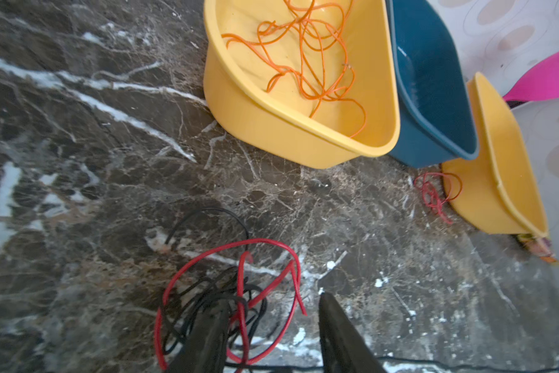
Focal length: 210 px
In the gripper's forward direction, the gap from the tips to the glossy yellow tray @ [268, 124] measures 0.078 m.
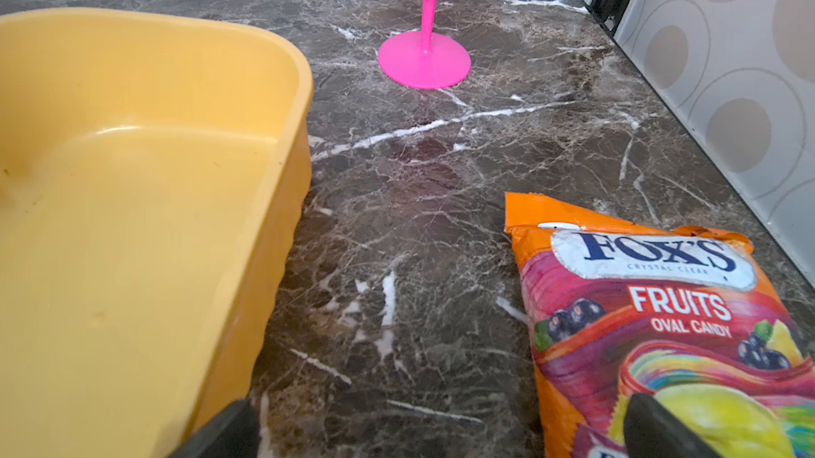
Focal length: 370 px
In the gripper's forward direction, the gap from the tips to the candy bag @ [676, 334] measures 0.046 m.
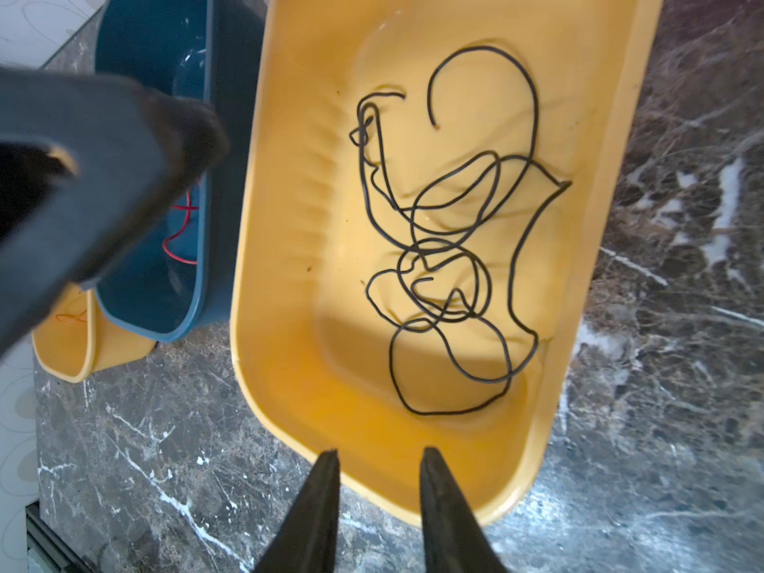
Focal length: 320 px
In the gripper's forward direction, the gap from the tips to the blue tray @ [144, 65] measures 0.276 m.
